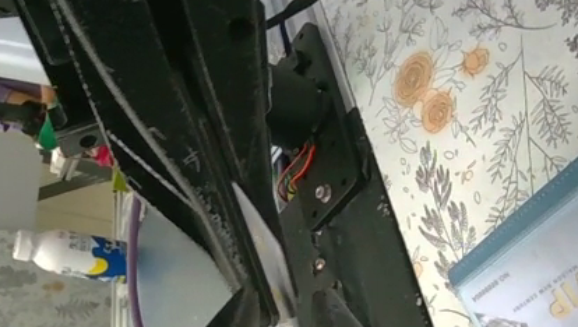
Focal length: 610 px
Operator: Tell which is farther away: point 450,220 or point 270,172.
Robot: Between point 450,220 and point 270,172, the one lying at greater depth is point 450,220.
Operator: Which one is closer to the lens, point 221,77 or point 309,194, in this image?
Robot: Of point 221,77 and point 309,194, the one in front from the camera's view is point 221,77.
Operator: the depth at point 222,116?
Robot: The distance between the lens and point 222,116 is 16.6 centimeters.
Operator: Tell me the distance from the viewpoint to point 420,11.
Robot: Point 420,11 appears at a camera distance of 44.4 centimeters.
Operator: How long would a straight line from point 450,220 to point 309,194 be?
Robot: Taking depth into account, point 450,220 and point 309,194 are 15.3 centimeters apart.
Operator: Please tell me the depth of point 381,201 as seen from the camera.
Robot: The estimated depth of point 381,201 from the camera is 42.0 centimeters.
Operator: Tell me the distance between point 221,77 and point 420,11.
Robot: Straight-line distance, point 221,77 to point 420,11: 31.3 centimeters.
Operator: need distance point 222,116 to point 381,201
Robot: Point 222,116 and point 381,201 sit about 27.1 centimeters from each other.
